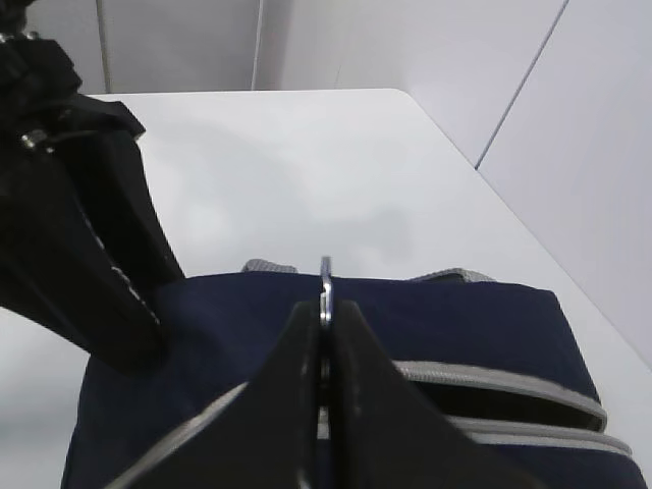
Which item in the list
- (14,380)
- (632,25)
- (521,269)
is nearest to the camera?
(14,380)

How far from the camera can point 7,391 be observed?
0.355m

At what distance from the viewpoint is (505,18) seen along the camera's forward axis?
0.591 metres

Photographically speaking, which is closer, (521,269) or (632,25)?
(632,25)

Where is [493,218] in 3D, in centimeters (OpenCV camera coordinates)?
(20.5, -0.9, 62.4)

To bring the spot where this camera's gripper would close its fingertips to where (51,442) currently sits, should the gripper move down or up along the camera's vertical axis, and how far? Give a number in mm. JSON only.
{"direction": "down", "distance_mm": 121}

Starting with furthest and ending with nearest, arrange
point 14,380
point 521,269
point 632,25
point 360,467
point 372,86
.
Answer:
1. point 372,86
2. point 521,269
3. point 632,25
4. point 14,380
5. point 360,467

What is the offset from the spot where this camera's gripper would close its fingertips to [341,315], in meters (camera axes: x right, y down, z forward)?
(0.004, -0.007, -0.016)

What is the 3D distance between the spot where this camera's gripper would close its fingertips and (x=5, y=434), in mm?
325

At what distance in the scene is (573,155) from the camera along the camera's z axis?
540 mm

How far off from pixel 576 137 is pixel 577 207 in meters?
0.076

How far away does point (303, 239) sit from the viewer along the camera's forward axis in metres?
0.531

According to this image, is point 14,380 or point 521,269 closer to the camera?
point 14,380

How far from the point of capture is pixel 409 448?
0.209ft

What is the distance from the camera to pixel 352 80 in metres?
0.902

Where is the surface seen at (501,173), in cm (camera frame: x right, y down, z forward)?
(21.9, -6.6, 63.5)

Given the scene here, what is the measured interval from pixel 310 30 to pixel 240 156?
50.0 centimetres

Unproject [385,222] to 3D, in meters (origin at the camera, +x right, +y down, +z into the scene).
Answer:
(0.066, -0.004, 0.578)

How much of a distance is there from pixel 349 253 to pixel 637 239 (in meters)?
0.282

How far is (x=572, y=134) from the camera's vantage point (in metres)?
0.537

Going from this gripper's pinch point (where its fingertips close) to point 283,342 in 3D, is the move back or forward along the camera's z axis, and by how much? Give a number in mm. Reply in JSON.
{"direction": "back", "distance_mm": 27}

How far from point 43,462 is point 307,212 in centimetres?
33.1

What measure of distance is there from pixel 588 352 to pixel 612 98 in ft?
0.831

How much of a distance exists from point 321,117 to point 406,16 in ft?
0.665

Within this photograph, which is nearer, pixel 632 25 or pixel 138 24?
pixel 632 25

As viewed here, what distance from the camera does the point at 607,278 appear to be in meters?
0.529

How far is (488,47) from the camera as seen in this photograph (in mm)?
621
